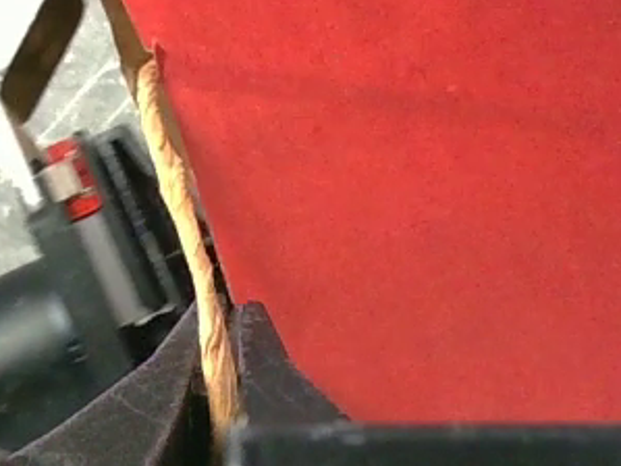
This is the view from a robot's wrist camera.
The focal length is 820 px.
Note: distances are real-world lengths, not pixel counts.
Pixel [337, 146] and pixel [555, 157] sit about 5.5 cm from each other.
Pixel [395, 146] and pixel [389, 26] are 3.4 cm apart.
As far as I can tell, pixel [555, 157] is 20.7 cm from the camera.
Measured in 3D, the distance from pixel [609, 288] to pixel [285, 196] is 8.1 cm.
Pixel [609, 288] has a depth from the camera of 20.0 cm.
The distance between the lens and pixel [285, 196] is 19.3 cm.
